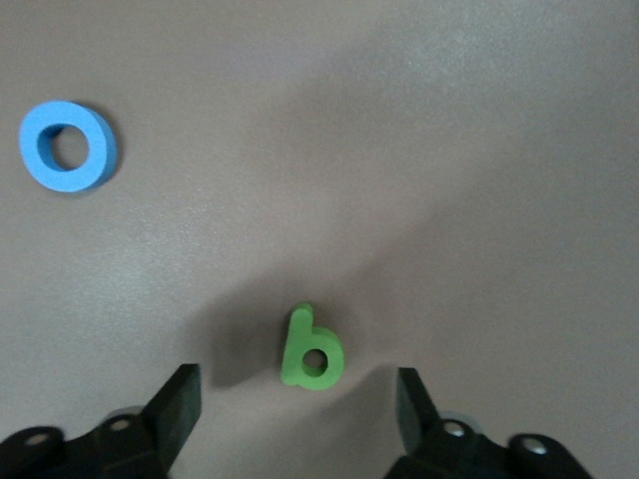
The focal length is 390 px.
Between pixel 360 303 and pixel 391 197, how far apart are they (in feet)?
0.148

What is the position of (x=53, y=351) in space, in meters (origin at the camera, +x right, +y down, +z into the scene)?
(-0.114, 0.046, 0.163)

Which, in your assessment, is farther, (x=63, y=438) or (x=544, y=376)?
(x=544, y=376)

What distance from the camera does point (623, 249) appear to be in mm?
156

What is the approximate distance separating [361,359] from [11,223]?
0.502ft

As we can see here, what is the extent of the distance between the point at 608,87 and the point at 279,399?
0.595 ft

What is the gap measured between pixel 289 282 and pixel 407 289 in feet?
0.160

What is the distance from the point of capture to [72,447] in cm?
10.4

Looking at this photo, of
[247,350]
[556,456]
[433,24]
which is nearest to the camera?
[556,456]

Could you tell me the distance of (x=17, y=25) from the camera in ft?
0.468

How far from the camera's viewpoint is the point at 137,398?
0.546 ft

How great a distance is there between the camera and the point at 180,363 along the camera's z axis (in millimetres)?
164

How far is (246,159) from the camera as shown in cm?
15.0

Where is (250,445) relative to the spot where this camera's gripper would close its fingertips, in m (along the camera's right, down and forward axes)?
(-0.022, 0.027, 0.006)

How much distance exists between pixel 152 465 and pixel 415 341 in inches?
4.31

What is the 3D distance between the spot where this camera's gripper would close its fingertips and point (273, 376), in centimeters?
1.2

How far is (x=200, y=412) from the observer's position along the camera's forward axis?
15.2 centimetres

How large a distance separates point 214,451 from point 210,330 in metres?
0.057

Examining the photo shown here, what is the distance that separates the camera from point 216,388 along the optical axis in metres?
0.166

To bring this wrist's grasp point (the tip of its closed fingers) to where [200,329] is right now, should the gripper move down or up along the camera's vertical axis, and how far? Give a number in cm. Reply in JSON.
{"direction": "up", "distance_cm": 2.6}

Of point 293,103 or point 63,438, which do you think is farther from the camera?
point 293,103

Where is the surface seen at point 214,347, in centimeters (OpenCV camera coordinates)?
(-4.6, 4.4, 16.3)

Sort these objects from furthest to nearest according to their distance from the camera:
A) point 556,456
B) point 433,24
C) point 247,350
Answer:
point 247,350 → point 433,24 → point 556,456

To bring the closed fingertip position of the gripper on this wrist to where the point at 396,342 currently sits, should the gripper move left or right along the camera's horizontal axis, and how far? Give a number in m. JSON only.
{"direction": "right", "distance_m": 0.042}

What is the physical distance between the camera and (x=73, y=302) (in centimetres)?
15.9

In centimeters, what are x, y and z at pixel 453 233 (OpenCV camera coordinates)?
(5.3, -0.4, 15.5)
